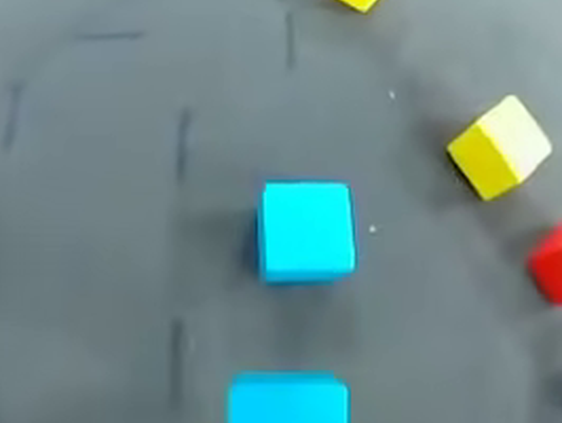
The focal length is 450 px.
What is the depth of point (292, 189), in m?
0.149
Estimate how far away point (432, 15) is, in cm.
20.7
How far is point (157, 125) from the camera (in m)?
0.178
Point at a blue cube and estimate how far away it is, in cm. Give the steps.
Location: (305, 237)
Endpoints: (258, 232), (351, 232)
Size in pixels = 351 - 258 = 93 px
Physical size ≈ 3.1 cm
Depth = focal length × physical size / size in pixels = 450 × 3.1 / 93 = 15.0 cm
